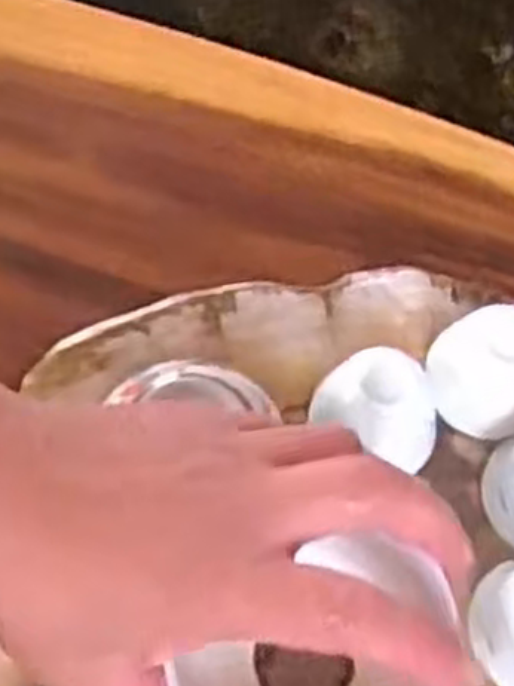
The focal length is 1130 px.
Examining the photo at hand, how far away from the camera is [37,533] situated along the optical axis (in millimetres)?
314

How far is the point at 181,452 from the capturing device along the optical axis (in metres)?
0.33

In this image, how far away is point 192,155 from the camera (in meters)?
0.60

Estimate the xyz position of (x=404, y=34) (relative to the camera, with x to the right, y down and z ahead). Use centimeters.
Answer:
(10.2, -21.2, 75.6)

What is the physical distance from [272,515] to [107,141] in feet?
1.05

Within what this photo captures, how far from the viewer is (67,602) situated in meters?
0.32

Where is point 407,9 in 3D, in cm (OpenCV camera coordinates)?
(10.4, -23.0, 75.6)

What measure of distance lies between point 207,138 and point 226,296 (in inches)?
5.12

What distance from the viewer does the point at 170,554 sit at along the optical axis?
31.6cm

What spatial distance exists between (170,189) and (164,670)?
1.003 ft

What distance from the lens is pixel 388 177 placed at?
1.942ft

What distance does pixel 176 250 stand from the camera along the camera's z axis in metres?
0.58

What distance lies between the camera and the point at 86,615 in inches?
12.65

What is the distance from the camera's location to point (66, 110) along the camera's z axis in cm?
60.4

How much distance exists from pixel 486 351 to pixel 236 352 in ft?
0.36

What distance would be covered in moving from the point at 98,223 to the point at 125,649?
0.976ft

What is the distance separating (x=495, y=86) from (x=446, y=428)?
0.35 m

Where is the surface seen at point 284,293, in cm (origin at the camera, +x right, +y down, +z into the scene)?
(1.2, -2.3, 50.5)
